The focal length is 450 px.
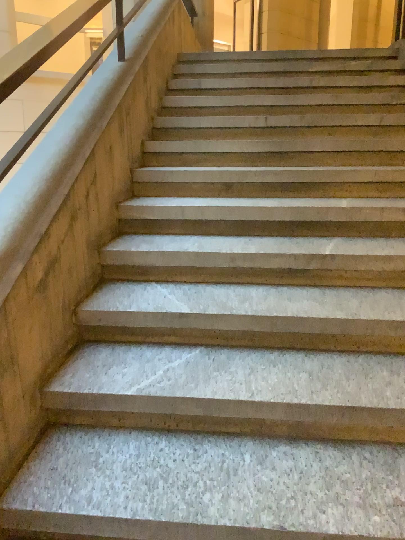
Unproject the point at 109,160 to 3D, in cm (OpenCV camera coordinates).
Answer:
(-44, -50, 217)

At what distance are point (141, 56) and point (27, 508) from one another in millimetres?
2577

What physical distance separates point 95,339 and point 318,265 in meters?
0.98

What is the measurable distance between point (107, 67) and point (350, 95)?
1750 mm

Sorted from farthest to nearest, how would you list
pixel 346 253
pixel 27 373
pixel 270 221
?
pixel 270 221 → pixel 346 253 → pixel 27 373

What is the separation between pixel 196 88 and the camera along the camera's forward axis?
11.7ft

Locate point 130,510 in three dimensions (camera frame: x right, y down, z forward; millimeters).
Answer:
(-182, 634, 1157)

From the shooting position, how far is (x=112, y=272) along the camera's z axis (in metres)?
2.04

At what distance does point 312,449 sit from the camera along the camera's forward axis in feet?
4.50

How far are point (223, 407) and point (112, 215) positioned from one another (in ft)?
3.86

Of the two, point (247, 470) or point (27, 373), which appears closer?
point (247, 470)

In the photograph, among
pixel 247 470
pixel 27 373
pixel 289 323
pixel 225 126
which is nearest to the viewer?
pixel 247 470

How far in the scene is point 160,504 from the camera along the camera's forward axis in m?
1.17

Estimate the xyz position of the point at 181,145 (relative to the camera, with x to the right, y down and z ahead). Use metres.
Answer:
(-0.13, -0.76, 2.88)

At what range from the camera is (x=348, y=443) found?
140 cm

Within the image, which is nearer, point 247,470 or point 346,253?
point 247,470

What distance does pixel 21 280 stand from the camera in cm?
131

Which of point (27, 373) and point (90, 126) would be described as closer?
point (27, 373)

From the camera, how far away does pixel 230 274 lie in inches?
78.0

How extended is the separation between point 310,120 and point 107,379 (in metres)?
2.28

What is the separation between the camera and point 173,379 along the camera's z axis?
1.48m

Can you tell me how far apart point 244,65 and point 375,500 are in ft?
11.6

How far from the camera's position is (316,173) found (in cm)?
253
